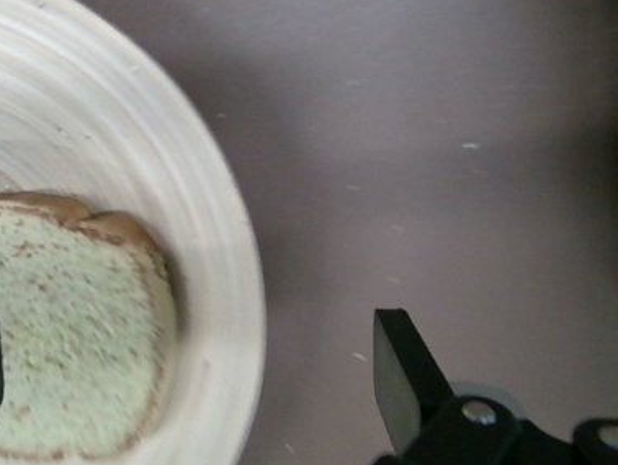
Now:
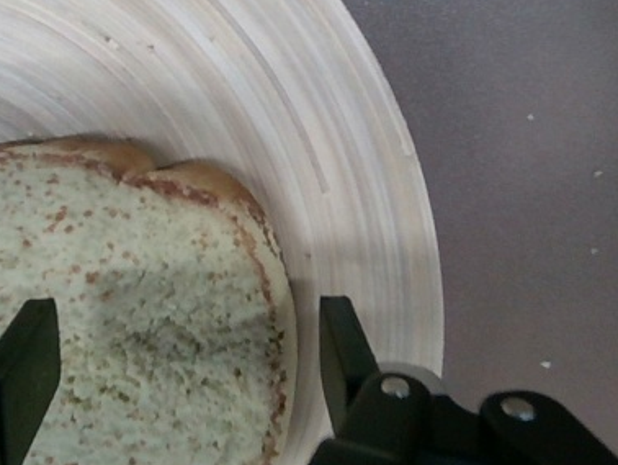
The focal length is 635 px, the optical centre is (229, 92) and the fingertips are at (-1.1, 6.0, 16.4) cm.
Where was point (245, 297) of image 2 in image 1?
[137, 304]
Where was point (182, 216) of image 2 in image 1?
[101, 252]
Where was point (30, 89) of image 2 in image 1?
[7, 157]
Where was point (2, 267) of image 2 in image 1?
out of view
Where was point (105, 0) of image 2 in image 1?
[58, 106]
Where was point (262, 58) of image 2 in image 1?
[157, 151]
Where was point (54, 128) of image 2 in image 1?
[23, 183]
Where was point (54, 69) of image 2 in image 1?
[24, 146]
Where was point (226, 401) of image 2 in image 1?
[125, 370]
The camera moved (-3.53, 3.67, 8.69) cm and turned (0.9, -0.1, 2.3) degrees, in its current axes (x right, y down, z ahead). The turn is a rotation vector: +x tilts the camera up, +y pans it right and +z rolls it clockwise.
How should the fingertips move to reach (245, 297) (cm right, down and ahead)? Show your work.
Match in image 1: (137, 304)
Lens distortion: small
Corrected for the turn = (137, 304) rotated by (-0.9, 0.1, -2.3) degrees = (146, 319)
Disparity in x = 146 − 245 = -99 px
Pixels from centre = 146 − 229 = -83 px
Depth = (focal length × move right − pixels from centre × move ahead) / disparity = (635 × (-3.53) − (-83) × 8.69) / (-99) = (-2241.55 − (-721.27)) / (-99) = -1520.28 / (-99) = 15.4 cm
Right of the camera = (x − centre x) × depth / focal length = (245 − 229) × 15.4 / 635 = 0.4 cm
Down from the camera = (y − centre y) × depth / focal length = (297 − 92) × 15.4 / 635 = 5.0 cm
From the fingertips = (right, down, depth) − fingertips = (0.4, 5.0, 15.4) − (-1.1, 6.0, 16.4) = (1.5, -1.0, -1.0) cm
Would the fingertips close on that exact spot? maybe
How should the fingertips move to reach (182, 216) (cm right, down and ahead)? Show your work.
Match in image 1: (101, 252)
Lens distortion: small
Corrected for the turn = (101, 252) rotated by (-0.9, 0.1, -2.3) degrees = (108, 268)
Disparity in x = 108 − 182 = -74 px
Pixels from centre = 108 − 229 = -121 px
Depth = (focal length × move right − pixels from centre × move ahead) / disparity = (635 × (-3.53) − (-121) × 8.69) / (-74) = (-2241.55 − (-1051.49)) / (-74) = -1190.06 / (-74) = 16.1 cm
Right of the camera = (x − centre x) × depth / focal length = (182 − 229) × 16.1 / 635 = -1.2 cm
Down from the camera = (y − centre y) × depth / focal length = (216 − 92) × 16.1 / 635 = 3.1 cm
From the fingertips = (right, down, depth) − fingertips = (-1.2, 3.1, 16.1) − (-1.1, 6.0, 16.4) = (-0.1, -2.9, -0.3) cm
Would the fingertips close on that exact spot? no
